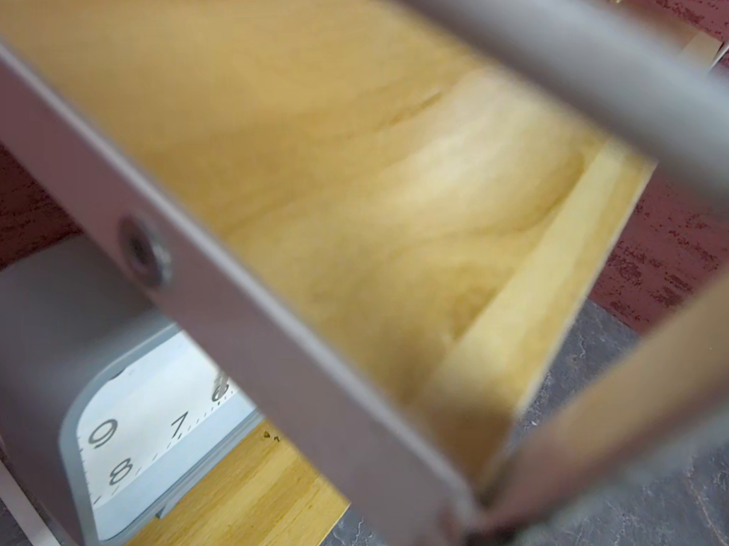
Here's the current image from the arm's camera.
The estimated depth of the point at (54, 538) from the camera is 10.9 inches.
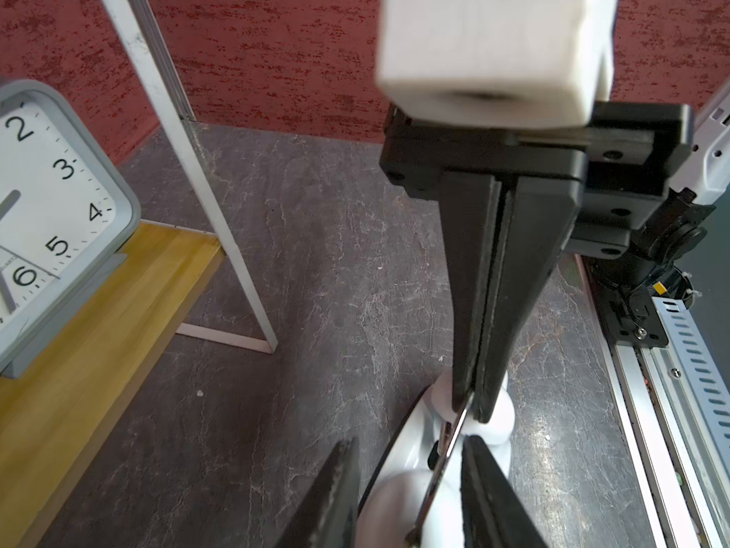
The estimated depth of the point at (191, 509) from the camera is 12.4 inches.
